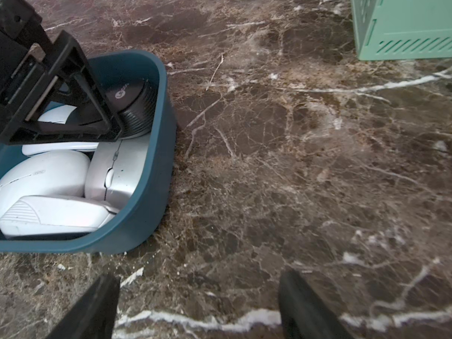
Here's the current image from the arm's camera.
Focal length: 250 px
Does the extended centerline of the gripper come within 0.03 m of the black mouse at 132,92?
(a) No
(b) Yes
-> a
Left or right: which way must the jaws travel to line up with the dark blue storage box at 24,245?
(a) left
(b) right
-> a
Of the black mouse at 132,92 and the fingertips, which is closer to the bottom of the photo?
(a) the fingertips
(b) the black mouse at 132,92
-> a
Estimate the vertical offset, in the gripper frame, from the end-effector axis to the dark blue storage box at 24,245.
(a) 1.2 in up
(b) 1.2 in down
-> b
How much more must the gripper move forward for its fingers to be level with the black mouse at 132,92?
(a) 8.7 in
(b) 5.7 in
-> b
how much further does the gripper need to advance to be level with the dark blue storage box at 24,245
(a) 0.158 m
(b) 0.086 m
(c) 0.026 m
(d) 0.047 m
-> d
